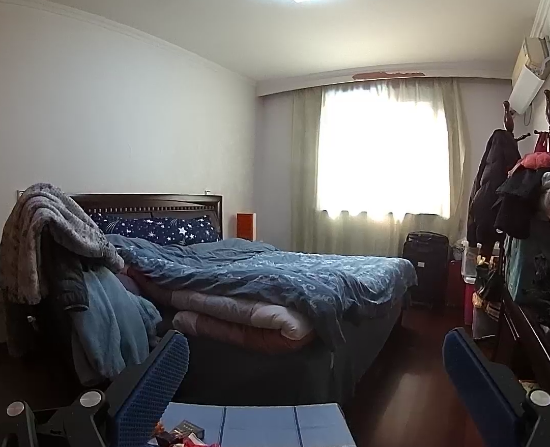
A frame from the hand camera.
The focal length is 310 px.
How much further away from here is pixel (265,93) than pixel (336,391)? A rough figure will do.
290 cm
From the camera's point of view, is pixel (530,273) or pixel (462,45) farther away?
pixel (462,45)
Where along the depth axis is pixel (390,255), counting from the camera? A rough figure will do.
320 cm
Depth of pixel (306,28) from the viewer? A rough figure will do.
246 cm
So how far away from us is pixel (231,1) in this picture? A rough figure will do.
202 cm
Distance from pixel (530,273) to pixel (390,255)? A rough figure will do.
236 cm
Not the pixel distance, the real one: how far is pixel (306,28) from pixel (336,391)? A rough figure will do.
282 cm
